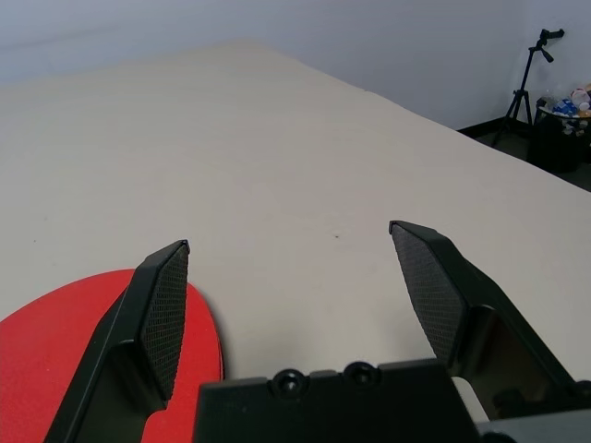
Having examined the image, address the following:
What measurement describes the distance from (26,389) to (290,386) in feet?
0.621

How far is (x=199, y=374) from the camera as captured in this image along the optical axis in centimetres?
18.9

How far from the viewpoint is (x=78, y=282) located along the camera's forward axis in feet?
0.782

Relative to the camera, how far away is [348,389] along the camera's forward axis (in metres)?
0.062

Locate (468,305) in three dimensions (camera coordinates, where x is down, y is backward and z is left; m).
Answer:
(0.019, -0.082, -0.040)

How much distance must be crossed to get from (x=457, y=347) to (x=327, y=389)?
0.044 m

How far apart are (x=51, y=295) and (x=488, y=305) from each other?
25.0 centimetres

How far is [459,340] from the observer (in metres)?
0.088

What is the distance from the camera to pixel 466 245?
0.899 ft

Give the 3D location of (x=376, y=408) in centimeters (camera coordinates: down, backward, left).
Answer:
(3.1, -5.9, -1.4)

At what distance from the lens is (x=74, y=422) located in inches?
2.49

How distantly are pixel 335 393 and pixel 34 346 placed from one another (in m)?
0.213

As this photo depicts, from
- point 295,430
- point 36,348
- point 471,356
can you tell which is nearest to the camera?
point 295,430

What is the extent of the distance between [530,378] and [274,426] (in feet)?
0.170

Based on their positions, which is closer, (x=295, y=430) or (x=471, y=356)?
(x=295, y=430)

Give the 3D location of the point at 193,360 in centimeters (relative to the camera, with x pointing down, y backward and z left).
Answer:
(7.5, -19.5, 5.2)

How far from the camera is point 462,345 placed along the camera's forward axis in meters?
0.088

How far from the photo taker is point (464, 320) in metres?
0.084

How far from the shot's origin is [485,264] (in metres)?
0.258

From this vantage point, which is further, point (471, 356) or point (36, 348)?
point (36, 348)

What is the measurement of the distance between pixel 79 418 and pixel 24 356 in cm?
17.9

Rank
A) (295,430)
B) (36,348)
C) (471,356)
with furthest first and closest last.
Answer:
(36,348)
(471,356)
(295,430)

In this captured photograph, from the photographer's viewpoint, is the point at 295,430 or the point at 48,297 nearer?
the point at 295,430
